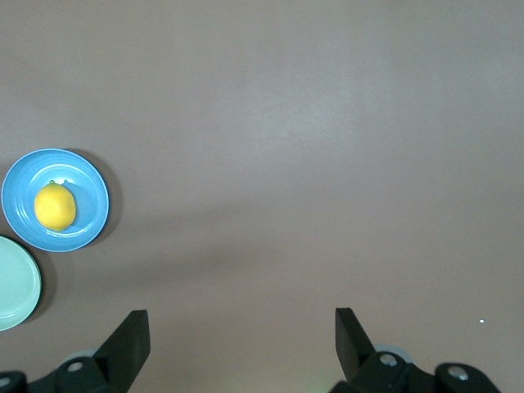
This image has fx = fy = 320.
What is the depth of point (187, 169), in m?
0.61
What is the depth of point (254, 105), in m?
0.60
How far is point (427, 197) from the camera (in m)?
0.64
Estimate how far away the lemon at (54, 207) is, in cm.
54.0
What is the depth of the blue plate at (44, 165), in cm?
61.5
